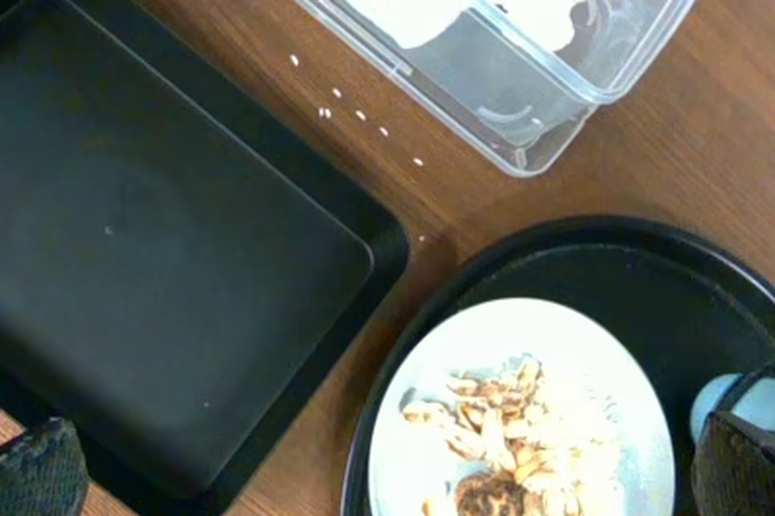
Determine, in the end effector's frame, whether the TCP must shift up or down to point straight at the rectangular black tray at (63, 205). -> Down.
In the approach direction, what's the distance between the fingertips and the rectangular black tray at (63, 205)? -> Roughly 230 mm.
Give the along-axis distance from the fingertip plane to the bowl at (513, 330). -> Roughly 238 mm.
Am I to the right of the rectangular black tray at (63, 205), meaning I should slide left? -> Yes.
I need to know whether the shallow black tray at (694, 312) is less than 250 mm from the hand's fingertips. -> No.
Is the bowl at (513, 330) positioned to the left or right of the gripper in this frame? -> Right.
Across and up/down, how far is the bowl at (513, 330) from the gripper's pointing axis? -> Right: 70 mm, down: 146 mm.
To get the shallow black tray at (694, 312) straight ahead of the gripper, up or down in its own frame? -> Down.
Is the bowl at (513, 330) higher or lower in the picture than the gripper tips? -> Higher.
